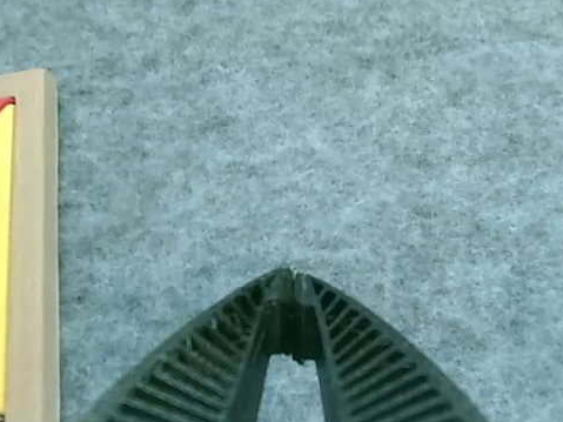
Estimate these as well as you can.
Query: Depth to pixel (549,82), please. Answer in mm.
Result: Maybe 165 mm.
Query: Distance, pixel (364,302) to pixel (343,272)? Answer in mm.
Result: My estimate is 11 mm.
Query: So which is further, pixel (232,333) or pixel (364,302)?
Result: Probably pixel (364,302).
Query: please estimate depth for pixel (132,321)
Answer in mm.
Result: It's roughly 159 mm from the lens.
